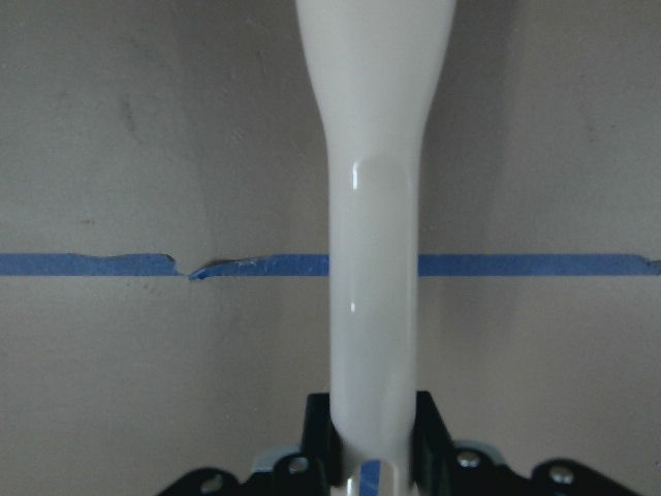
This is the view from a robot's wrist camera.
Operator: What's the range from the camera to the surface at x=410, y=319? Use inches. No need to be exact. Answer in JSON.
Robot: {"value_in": 5}
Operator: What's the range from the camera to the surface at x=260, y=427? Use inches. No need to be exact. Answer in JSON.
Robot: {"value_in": 9}
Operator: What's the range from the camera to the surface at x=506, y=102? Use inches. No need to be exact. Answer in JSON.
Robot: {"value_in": 6}
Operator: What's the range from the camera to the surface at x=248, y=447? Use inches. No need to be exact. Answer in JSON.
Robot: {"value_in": 9}
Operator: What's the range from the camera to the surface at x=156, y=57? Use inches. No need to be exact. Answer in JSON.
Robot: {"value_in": 6}
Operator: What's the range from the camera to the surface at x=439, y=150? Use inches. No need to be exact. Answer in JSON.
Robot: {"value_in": 7}
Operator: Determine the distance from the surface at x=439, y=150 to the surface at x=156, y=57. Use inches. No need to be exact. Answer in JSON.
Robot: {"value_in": 4}
